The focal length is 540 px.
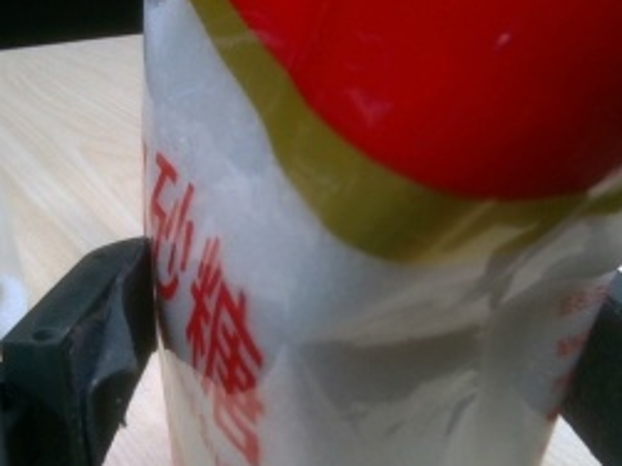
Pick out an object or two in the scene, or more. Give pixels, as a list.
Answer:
- bag (355, 311)

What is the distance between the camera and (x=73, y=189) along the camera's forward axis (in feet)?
1.04

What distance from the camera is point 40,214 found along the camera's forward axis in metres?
0.29

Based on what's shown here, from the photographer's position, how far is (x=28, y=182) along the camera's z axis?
0.32 metres

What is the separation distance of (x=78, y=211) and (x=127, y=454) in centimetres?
16.5

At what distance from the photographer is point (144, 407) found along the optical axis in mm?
186

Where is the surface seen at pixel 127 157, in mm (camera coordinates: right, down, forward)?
(-124, -51, 358)

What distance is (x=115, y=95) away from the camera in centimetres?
45.7

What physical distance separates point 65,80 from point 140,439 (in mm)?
407

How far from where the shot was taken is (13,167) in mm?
336

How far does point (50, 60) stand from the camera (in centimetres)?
53.2

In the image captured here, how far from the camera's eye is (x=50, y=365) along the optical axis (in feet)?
0.21

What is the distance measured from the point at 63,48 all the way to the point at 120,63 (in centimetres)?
8.7

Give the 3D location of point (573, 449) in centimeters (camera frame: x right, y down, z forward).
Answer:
(8.9, 7.4, 18.6)

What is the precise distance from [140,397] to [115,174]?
18.6cm
